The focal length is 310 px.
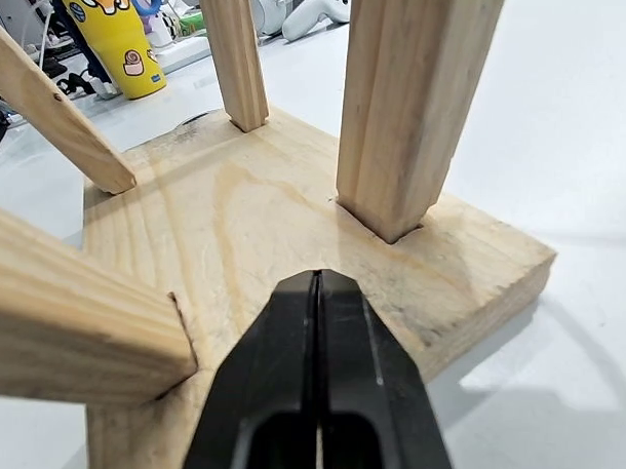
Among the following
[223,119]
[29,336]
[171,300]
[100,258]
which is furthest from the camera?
[223,119]

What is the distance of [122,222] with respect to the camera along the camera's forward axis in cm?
16.8

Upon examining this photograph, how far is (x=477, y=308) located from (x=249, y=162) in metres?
0.143

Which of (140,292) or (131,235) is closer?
(140,292)

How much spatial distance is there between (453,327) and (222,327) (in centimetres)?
7.2

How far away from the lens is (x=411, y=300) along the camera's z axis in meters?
0.096

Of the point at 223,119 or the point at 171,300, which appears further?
the point at 223,119

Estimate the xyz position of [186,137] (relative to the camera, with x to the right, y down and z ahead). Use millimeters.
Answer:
(-93, -71, 235)

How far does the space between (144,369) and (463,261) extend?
0.335 ft

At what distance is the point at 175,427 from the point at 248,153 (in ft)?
0.495

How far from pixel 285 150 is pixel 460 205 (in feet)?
0.344

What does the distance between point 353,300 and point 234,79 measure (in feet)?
0.603

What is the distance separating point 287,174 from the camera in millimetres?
167

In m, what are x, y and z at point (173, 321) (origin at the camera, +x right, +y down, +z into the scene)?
(-0.046, 0.029, 0.101)

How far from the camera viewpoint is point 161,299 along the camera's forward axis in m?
0.107

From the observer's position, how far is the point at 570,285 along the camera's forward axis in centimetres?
10.5

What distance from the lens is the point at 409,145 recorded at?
9.9cm

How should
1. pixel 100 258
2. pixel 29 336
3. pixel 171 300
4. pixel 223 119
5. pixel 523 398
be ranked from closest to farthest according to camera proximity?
pixel 29 336
pixel 523 398
pixel 171 300
pixel 100 258
pixel 223 119

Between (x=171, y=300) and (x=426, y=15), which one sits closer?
(x=426, y=15)

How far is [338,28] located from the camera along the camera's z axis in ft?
1.570

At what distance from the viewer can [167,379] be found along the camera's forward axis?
88mm

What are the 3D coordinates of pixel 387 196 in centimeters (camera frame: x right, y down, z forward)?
(2.6, -1.3, 11.0)

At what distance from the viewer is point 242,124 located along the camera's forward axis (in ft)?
0.717
